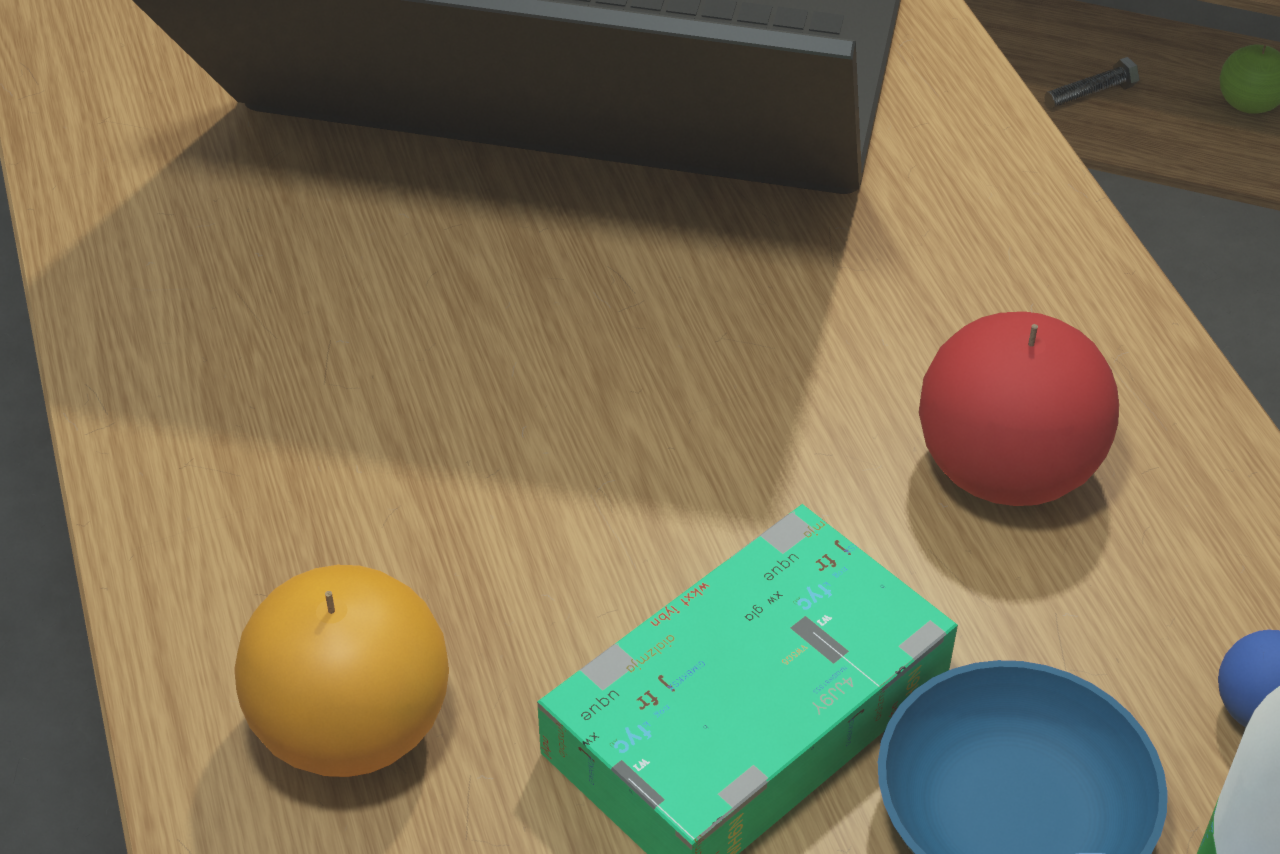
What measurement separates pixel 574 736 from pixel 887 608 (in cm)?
13.1

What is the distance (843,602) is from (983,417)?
9.7cm

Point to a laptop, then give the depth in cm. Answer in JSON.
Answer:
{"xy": [570, 75], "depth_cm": 87.9}

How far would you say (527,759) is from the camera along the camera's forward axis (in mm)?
772

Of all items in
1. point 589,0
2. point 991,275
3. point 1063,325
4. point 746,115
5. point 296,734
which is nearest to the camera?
point 296,734

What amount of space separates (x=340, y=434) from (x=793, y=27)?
1.135ft

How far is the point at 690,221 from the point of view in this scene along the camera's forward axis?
3.205 feet

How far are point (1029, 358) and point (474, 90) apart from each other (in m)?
0.29

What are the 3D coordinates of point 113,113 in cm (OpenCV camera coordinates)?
(-26.7, -15.9, 103.2)

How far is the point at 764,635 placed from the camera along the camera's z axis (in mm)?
767

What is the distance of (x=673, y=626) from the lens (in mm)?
769

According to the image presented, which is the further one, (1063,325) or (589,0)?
(589,0)

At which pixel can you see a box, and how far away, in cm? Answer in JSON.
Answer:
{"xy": [744, 690], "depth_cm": 75.0}

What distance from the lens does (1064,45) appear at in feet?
7.93

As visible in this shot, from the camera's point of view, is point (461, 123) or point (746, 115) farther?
point (461, 123)

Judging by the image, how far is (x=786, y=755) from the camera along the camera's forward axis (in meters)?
0.73

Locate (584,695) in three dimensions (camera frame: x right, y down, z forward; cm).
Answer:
(-2.0, 9.9, 74.8)

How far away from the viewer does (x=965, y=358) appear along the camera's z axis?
0.82 m

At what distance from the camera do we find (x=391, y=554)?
83.9cm
